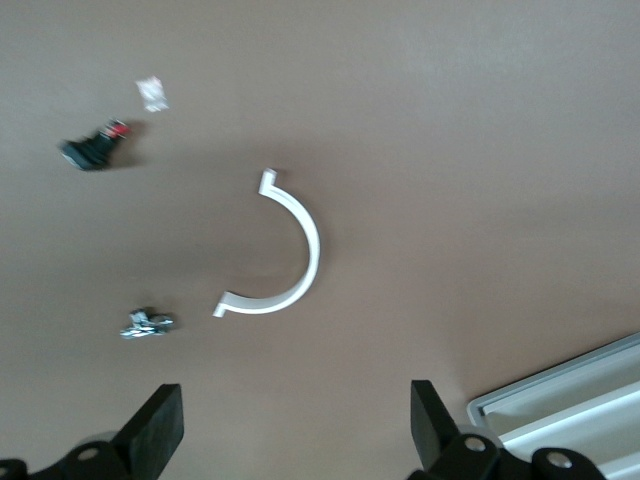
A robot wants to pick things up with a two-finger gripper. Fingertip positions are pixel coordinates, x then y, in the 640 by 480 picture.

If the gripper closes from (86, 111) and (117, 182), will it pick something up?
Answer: Yes

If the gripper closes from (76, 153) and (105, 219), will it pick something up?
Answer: No

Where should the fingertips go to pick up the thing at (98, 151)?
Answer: [[81, 119], [117, 177]]

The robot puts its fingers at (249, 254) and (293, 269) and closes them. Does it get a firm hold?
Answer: No

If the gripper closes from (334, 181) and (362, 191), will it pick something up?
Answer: No

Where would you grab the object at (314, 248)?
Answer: [[297, 266], [322, 276]]

